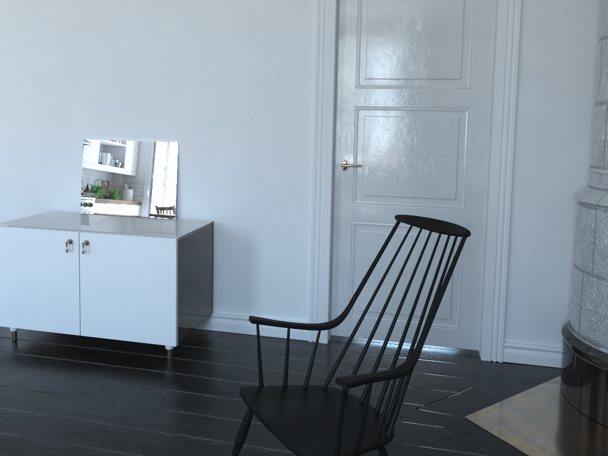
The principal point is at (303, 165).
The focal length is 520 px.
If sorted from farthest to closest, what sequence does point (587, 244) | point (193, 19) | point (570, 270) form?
point (193, 19)
point (570, 270)
point (587, 244)

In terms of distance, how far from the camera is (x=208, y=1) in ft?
10.9

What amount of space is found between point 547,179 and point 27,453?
2.88 m

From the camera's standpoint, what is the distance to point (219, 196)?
3.40 metres

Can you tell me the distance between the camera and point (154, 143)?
11.4 ft

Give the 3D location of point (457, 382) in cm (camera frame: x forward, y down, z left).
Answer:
(282, 117, -83)

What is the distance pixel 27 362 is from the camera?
9.69 feet

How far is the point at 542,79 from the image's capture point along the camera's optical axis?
295 cm

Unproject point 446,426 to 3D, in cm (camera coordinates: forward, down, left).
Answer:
(241, 120, -66)

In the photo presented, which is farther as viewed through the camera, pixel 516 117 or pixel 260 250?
pixel 260 250

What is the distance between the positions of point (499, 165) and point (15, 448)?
8.96ft

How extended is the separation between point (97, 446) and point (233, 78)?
2112mm

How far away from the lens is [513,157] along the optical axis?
2984 mm

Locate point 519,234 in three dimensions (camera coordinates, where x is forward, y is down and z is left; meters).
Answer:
(3.03, 0.40, -1.25)

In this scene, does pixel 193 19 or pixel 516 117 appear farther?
pixel 193 19

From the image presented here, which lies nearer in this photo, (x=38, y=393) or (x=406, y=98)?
(x=38, y=393)

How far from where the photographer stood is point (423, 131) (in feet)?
10.4

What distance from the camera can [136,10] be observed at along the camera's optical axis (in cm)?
343

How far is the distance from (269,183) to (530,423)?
6.23 feet

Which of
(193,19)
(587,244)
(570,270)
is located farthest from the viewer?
(193,19)

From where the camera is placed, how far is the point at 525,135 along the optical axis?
299 cm

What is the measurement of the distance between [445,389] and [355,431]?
3.89 ft

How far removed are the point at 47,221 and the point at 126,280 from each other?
2893 mm
